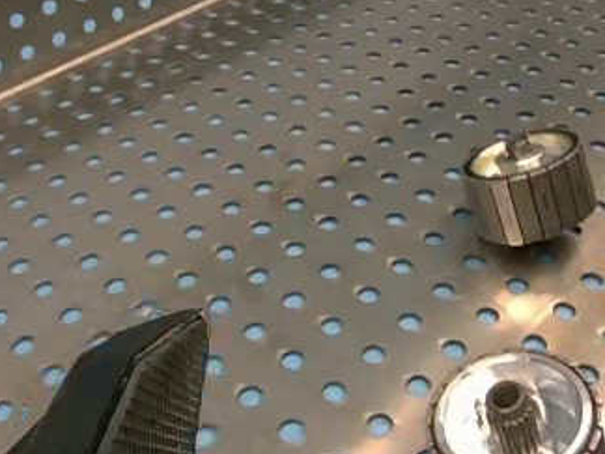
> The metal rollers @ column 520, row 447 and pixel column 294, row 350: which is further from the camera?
pixel column 294, row 350
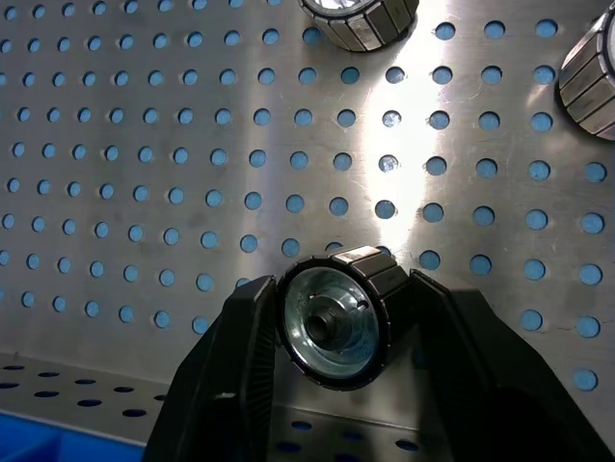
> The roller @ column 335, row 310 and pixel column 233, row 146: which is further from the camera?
pixel column 233, row 146
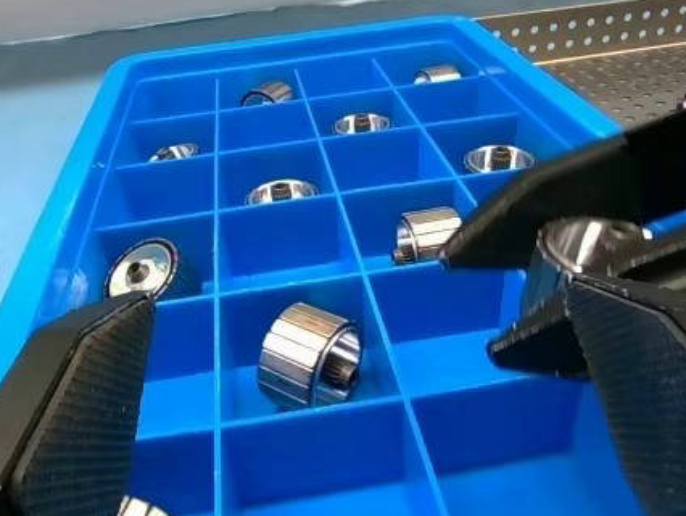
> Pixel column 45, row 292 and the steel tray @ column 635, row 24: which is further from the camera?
steel tray @ column 635, row 24
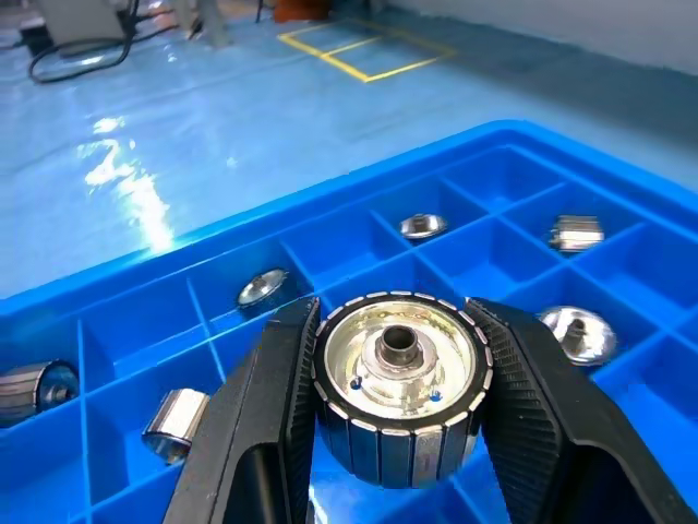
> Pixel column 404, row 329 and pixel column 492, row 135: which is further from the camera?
pixel column 492, row 135
